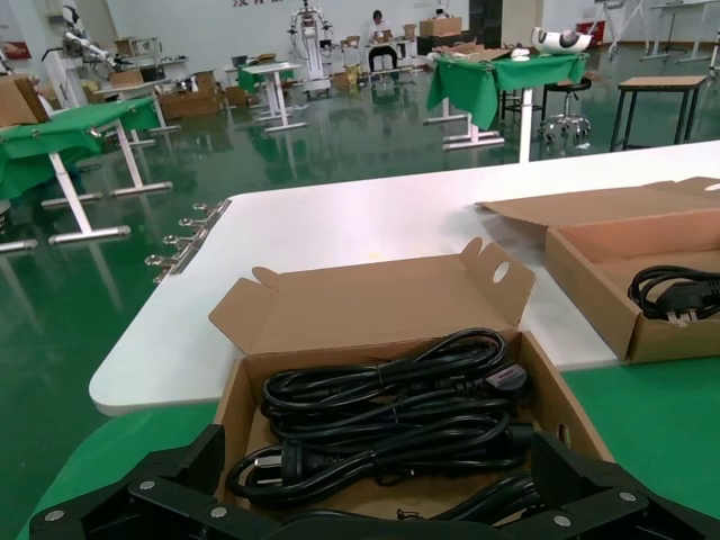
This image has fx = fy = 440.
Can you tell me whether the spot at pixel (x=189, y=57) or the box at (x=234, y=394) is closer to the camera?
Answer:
the box at (x=234, y=394)
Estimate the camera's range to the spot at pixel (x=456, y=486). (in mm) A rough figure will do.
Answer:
around 301 millimeters
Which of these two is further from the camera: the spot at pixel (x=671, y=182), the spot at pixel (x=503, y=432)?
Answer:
the spot at pixel (x=671, y=182)
